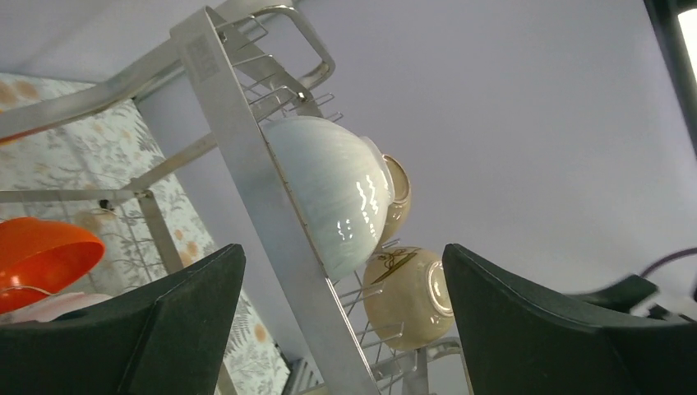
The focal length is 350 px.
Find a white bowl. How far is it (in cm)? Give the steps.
Position in the image: (332, 164)
Edge pixels: (310, 117), (371, 252)
Span in pixels = sqrt((371 - 310)**2 + (252 - 117)**2) = 148 px
Physical span ~ 9.4 cm
Depth = focal length * physical span / span in pixels = 350 * 9.4 / 148 = 22.2 cm
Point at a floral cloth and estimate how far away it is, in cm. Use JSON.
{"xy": [90, 154], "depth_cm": 56.2}
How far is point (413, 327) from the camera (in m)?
0.36
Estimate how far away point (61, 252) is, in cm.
35.7
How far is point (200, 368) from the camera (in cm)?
10.4
